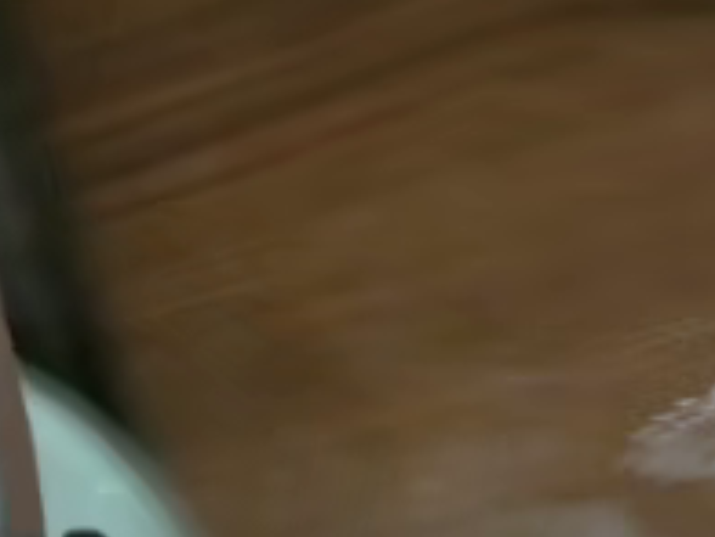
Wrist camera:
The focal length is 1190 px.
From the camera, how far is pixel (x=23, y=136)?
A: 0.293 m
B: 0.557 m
A
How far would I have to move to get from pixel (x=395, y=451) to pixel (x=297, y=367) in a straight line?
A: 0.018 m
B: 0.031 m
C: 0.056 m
B
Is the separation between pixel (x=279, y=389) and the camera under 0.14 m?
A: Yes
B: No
B
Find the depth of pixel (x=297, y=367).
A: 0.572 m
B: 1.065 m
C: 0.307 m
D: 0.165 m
C
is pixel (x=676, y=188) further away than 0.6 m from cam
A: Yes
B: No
B
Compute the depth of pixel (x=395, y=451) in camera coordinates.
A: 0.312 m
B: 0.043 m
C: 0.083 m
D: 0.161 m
A
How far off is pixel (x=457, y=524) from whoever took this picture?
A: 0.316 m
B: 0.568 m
A
